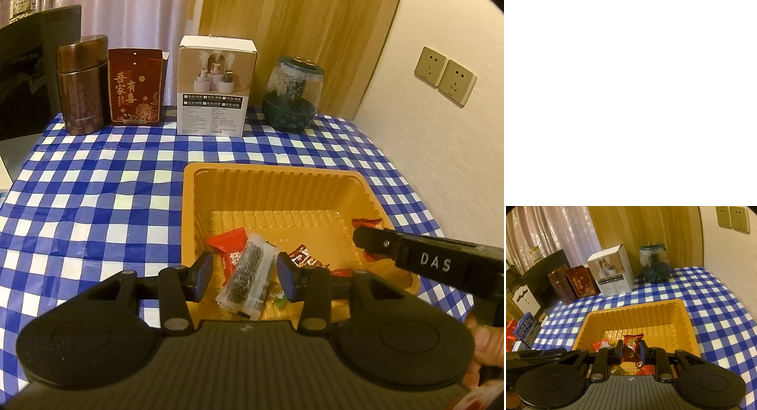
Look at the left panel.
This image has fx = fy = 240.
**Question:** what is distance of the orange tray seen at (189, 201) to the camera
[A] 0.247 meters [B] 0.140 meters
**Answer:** A

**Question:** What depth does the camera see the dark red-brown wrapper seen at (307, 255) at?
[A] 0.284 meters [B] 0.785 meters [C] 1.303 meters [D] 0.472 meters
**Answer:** A

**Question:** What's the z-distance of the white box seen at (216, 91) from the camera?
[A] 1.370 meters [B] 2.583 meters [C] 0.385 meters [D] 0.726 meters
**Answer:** C

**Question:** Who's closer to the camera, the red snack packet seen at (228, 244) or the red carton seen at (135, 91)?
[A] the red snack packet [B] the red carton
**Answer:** A

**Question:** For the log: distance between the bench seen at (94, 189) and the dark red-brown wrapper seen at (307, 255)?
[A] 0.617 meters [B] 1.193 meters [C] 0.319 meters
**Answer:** C

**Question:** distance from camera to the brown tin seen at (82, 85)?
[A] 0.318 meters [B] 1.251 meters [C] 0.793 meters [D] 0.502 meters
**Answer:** A

